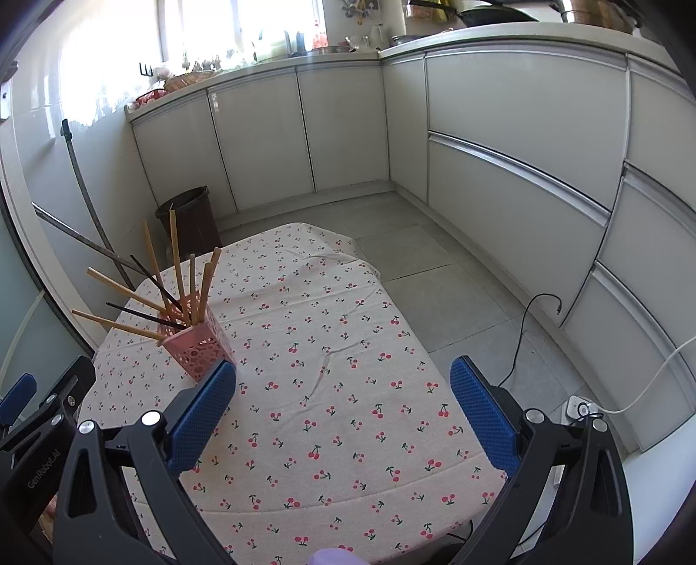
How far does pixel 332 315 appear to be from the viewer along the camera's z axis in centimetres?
41.2

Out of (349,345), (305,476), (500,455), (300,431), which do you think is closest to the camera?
(500,455)

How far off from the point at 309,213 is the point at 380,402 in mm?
1156

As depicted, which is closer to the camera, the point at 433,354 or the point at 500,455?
the point at 500,455

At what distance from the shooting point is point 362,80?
3.196ft

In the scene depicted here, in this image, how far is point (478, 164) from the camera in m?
0.667

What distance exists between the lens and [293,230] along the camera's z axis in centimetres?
62.4

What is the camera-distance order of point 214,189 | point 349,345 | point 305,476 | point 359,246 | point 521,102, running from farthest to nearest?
point 214,189 → point 359,246 → point 521,102 → point 349,345 → point 305,476

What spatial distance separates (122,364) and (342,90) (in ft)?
4.251

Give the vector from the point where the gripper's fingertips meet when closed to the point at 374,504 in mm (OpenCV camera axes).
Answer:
(30, 182, 73)

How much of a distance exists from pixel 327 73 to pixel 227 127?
20.23 inches

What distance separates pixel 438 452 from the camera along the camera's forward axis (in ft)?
0.772

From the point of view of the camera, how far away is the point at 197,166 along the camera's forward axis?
1027 mm

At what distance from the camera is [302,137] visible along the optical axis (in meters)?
1.100

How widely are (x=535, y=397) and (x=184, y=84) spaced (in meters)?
1.757

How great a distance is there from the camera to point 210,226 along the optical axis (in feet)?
3.378

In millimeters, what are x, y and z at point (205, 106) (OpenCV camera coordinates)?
(-607, -798, 864)

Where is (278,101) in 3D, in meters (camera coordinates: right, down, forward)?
(-0.289, -0.827, 0.955)

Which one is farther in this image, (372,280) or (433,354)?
(433,354)

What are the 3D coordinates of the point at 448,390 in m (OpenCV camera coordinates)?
(0.128, 0.126, 0.293)

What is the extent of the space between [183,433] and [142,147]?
139.1 cm

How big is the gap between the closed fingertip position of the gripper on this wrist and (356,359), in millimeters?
226

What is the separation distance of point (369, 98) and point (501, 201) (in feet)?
2.756

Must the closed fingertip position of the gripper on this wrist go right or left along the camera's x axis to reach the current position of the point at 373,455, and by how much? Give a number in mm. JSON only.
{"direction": "right", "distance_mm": 31}

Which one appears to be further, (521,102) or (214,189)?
(214,189)

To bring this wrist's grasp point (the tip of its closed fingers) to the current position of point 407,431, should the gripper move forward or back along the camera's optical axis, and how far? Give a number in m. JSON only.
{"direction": "forward", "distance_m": 0.133}

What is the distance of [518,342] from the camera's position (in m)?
0.608
